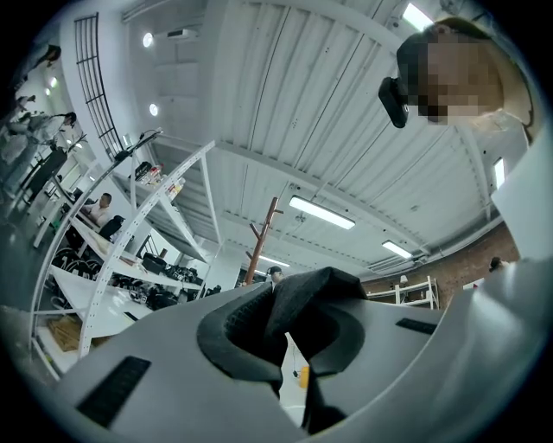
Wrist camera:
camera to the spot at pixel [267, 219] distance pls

0.72 m.

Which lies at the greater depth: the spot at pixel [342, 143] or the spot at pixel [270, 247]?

The spot at pixel [270, 247].

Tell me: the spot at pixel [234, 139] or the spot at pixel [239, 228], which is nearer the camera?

The spot at pixel [234, 139].

